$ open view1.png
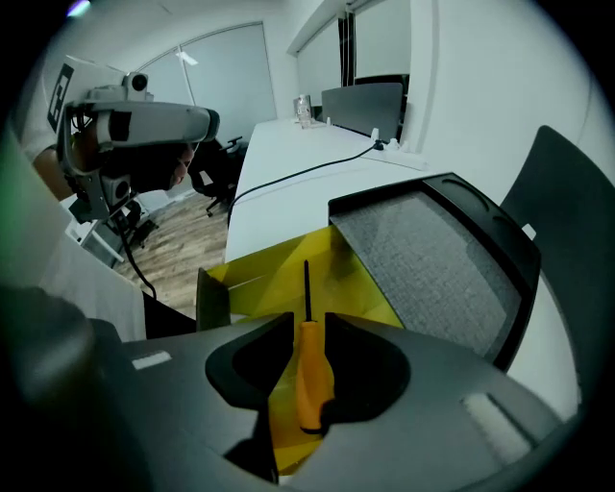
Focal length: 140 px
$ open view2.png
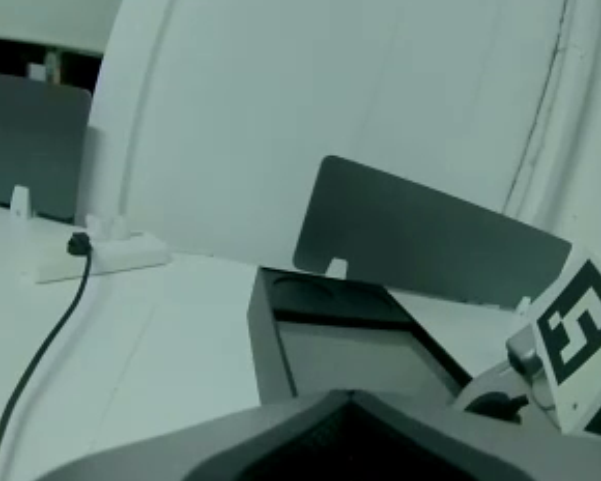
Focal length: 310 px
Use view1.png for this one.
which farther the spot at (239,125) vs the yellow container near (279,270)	the spot at (239,125)
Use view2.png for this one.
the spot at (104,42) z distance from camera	67.0 centimeters
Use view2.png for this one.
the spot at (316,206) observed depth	59.6 centimeters
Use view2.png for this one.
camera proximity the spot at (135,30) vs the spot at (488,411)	the spot at (488,411)
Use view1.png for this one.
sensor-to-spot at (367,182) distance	31.0 centimeters
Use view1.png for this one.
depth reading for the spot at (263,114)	174.5 centimeters
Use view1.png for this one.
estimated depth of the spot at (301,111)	78.1 centimeters
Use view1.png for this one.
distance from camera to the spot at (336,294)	15.7 centimeters
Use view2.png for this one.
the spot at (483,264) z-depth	69.4 centimeters
